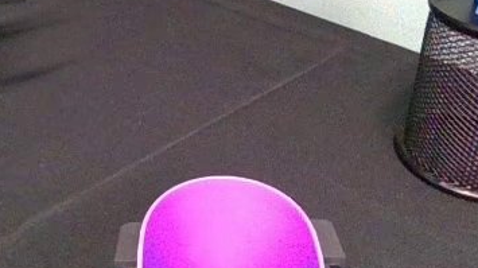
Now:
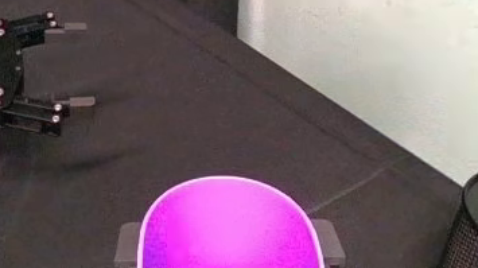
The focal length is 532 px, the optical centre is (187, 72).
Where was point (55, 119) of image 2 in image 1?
out of view
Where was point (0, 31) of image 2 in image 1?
out of view
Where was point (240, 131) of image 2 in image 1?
[190, 35]
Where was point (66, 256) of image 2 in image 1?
[8, 153]
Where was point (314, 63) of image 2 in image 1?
hidden
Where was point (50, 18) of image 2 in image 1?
out of view
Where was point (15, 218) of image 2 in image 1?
out of view
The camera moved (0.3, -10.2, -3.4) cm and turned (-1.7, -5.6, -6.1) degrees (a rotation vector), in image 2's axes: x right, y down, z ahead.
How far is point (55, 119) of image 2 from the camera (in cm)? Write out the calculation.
Same point in image 1: out of view, so can't triangulate
Depth by eye: about 37.6 cm
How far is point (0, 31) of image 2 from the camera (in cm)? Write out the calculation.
Same point in image 1: out of view, so can't triangulate
Depth by eye: about 41.3 cm
